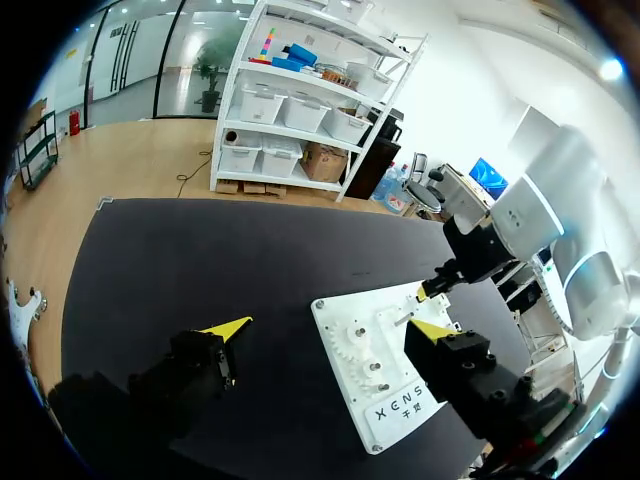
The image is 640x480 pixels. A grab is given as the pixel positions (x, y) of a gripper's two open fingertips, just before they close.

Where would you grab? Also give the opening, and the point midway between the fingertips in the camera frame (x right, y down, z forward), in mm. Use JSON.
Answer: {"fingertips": [[369, 375], [379, 354]], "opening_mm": 40, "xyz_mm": [64, 171, 260]}

